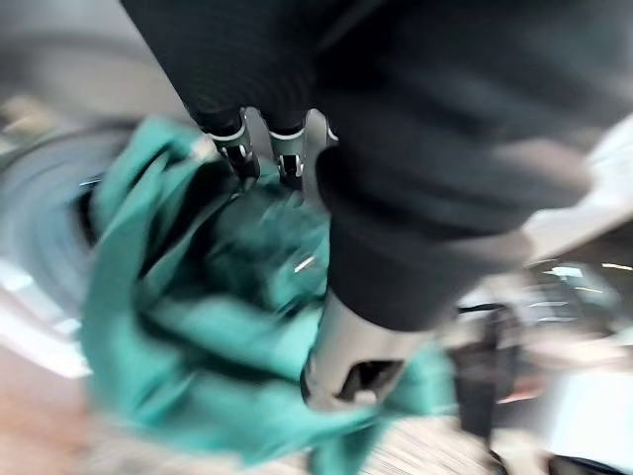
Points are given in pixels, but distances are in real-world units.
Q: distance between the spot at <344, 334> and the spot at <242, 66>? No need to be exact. I get 9 centimetres.
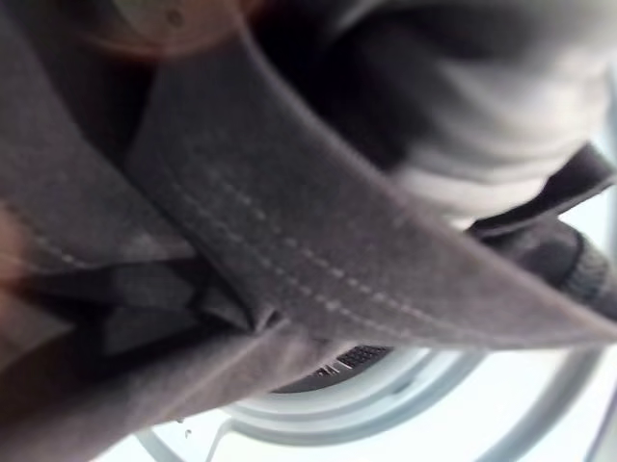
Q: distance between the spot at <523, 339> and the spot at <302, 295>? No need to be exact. I get 5 centimetres.
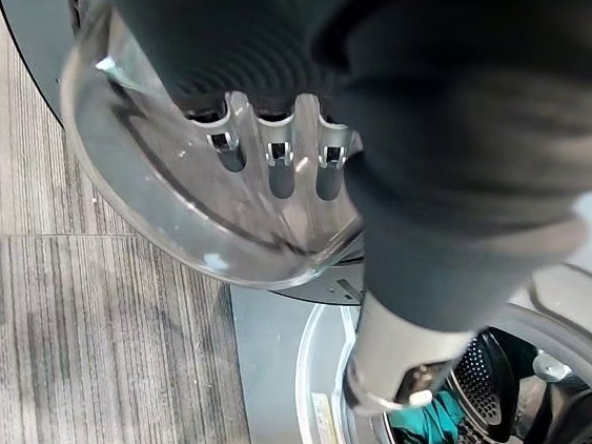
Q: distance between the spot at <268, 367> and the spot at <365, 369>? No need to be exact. I get 47 centimetres.
